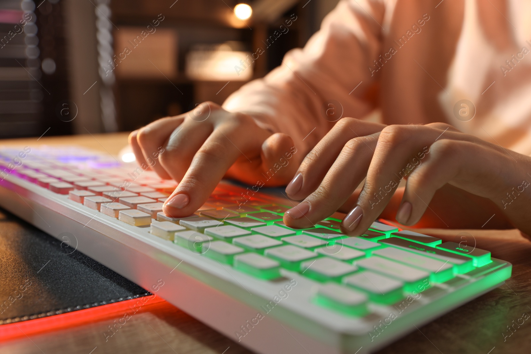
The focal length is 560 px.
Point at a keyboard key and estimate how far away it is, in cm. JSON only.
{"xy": [432, 253], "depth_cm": 20.4}
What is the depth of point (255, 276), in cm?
18.4
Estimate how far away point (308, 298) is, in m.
0.173
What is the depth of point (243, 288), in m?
0.180
